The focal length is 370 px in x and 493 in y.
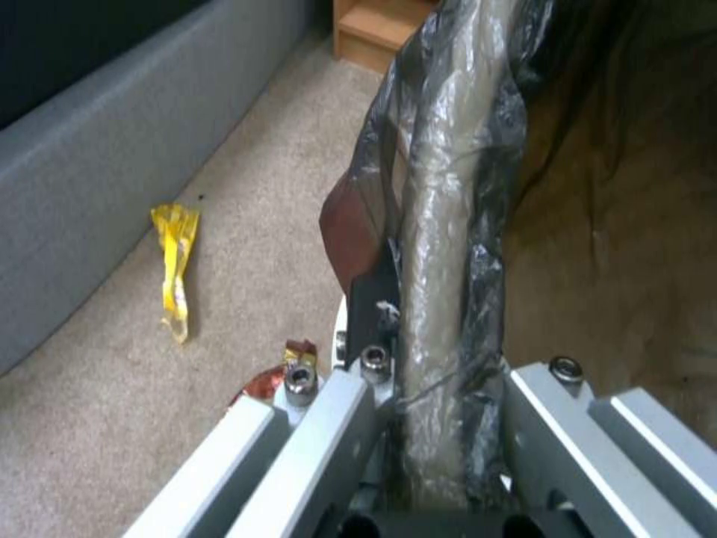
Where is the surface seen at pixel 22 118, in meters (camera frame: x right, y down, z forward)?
(-0.352, -0.122, 0.377)

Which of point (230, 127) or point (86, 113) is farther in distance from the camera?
point (230, 127)

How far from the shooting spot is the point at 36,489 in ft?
1.247

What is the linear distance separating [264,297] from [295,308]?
0.046 metres

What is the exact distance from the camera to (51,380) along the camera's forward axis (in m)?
0.437

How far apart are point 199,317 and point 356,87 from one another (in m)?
0.500

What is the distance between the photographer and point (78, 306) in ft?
1.594

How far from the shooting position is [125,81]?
441mm

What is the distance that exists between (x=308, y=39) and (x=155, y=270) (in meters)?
0.571

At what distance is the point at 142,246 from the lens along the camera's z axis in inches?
21.56

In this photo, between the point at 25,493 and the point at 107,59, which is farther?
the point at 107,59

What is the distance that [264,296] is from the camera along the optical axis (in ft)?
1.693

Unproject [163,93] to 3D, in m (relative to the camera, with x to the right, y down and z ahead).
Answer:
(-0.269, -0.188, 0.501)

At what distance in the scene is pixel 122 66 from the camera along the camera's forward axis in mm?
442

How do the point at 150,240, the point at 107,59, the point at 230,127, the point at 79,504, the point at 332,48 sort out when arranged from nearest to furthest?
the point at 79,504, the point at 107,59, the point at 150,240, the point at 230,127, the point at 332,48

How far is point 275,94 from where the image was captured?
2.485ft

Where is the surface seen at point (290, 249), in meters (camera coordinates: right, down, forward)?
(-0.103, -0.027, 0.560)

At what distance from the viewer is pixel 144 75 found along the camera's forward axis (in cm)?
46.1

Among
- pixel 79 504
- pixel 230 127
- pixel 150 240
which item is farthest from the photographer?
pixel 230 127

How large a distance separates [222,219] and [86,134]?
203 millimetres

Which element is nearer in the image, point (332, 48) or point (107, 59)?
point (107, 59)

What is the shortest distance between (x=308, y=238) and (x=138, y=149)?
252 mm

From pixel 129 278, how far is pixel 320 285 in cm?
27.3
